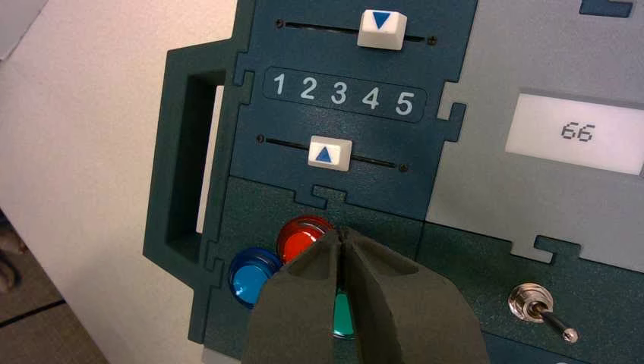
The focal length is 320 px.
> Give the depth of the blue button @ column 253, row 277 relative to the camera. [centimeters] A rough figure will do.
About 16 centimeters.
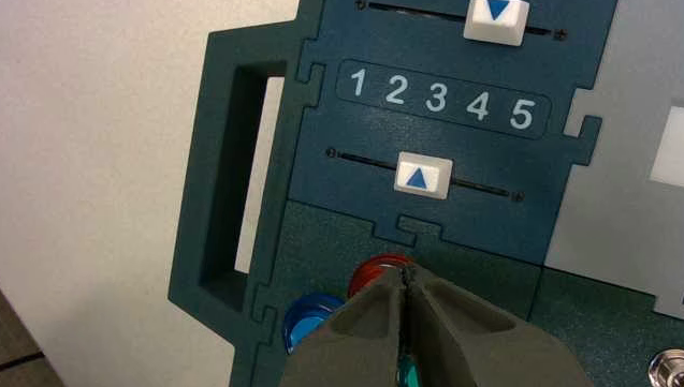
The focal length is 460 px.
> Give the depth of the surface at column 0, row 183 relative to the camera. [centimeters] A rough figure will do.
About 35 centimeters.
